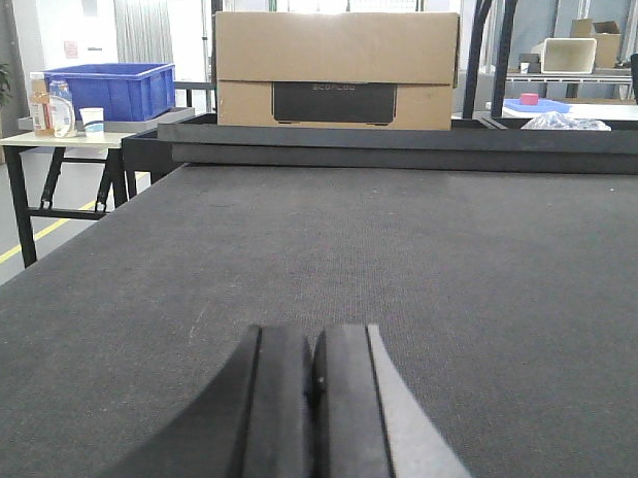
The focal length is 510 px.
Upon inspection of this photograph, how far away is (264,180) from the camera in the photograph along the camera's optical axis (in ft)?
3.032

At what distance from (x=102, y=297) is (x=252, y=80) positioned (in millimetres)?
618

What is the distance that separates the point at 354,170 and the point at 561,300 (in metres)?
0.558

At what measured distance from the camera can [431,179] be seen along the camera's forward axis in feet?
3.076

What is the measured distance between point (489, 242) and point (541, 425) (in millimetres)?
333

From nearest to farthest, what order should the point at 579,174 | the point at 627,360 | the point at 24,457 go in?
the point at 24,457 < the point at 627,360 < the point at 579,174

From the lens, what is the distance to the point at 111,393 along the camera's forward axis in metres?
0.363

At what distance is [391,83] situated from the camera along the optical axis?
980mm

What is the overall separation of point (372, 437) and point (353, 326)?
33 millimetres

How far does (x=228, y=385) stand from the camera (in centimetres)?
9.3

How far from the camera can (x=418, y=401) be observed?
36.4cm

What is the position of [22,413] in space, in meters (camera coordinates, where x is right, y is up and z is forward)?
(-0.196, -0.115, 0.341)

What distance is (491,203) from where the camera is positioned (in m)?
0.801

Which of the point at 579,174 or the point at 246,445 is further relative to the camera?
the point at 579,174

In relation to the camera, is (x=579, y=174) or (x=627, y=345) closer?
(x=627, y=345)

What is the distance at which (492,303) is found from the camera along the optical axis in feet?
1.634

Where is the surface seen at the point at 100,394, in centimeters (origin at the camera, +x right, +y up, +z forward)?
(-15.3, -10.8, 36.1)

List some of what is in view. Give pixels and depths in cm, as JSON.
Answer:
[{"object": "blue bin", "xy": [110, 88], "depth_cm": 156.5}]
